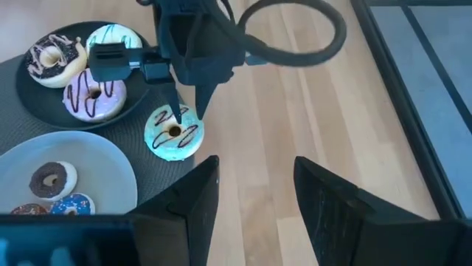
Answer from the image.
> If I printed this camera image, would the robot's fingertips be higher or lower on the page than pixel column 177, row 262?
The robot's fingertips are higher in the camera image.
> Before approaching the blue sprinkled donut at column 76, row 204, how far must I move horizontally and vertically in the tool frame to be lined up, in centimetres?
The alignment correction needed for the blue sprinkled donut at column 76, row 204 in the gripper's frame is 20.5 cm to the left and 12.8 cm down.
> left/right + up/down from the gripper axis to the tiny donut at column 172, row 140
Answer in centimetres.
To line the gripper up with the tiny donut at column 172, row 140 in its own frame, it should move 9.5 cm to the left and 6.7 cm down.
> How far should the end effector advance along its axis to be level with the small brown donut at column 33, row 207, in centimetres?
The small brown donut at column 33, row 207 lies ahead of the gripper tips, along the gripper axis, by 13.8 cm.
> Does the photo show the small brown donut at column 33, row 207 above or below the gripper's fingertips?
In the photo, the small brown donut at column 33, row 207 is below the gripper's fingertips.
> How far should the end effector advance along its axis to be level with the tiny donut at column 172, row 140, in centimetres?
The tiny donut at column 172, row 140 lies ahead of the gripper tips, along the gripper axis, by 20.1 cm.
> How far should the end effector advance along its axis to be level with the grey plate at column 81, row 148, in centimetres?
The grey plate at column 81, row 148 lies ahead of the gripper tips, along the gripper axis, by 20.6 cm.
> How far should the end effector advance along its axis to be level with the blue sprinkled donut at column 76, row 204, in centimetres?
The blue sprinkled donut at column 76, row 204 lies ahead of the gripper tips, along the gripper axis, by 14.2 cm.
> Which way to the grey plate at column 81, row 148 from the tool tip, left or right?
In this image, the grey plate at column 81, row 148 sits on the gripper's left.
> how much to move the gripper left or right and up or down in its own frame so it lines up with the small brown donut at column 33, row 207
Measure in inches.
The in-plane displacement from the gripper axis to the small brown donut at column 33, row 207 amounts to 10.0 in to the left and 5.1 in down.
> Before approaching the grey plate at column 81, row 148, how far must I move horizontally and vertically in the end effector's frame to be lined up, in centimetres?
To line the gripper up with the grey plate at column 81, row 148 in its own frame, it should move 22.7 cm to the left and 8.2 cm down.
